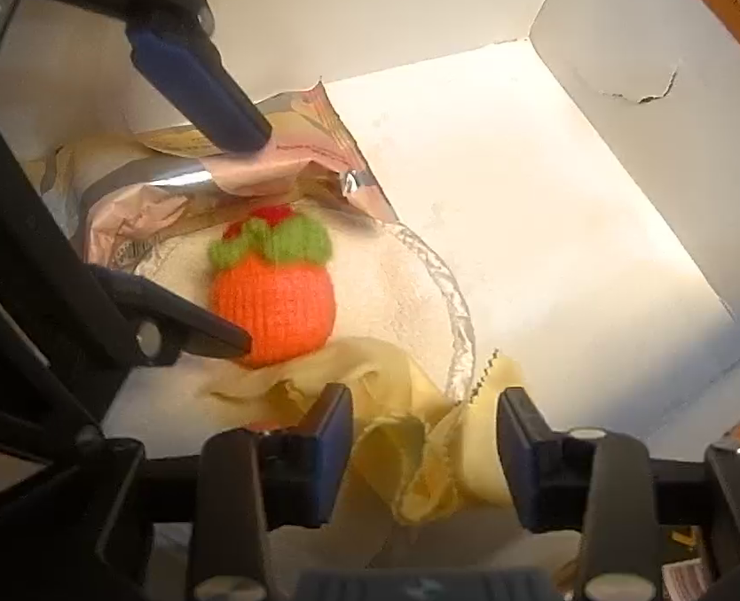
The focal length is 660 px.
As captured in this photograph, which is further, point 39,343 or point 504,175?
point 504,175

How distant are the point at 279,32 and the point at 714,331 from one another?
0.750 feet

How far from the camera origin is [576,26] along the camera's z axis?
0.296 metres

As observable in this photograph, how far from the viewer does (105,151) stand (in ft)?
0.674

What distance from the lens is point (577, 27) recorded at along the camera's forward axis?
0.974ft

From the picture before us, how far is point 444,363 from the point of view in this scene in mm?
228

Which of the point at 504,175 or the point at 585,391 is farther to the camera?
the point at 504,175

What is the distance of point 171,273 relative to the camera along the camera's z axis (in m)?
0.206

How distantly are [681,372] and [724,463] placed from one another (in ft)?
0.641

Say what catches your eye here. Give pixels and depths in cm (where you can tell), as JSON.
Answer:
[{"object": "foil packet", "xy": [261, 170], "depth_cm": 19.6}, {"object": "clear wrapper", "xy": [429, 268]}]

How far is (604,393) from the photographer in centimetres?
25.1

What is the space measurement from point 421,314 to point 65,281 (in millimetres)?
147

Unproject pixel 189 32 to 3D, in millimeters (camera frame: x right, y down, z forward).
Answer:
(-42, -60, 138)

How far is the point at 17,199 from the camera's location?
0.093m

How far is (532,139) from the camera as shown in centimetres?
30.4

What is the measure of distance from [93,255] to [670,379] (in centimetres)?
22.6

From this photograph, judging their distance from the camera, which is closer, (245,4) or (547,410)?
(245,4)

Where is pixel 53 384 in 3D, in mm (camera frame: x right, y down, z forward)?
(-53, 15, 102)
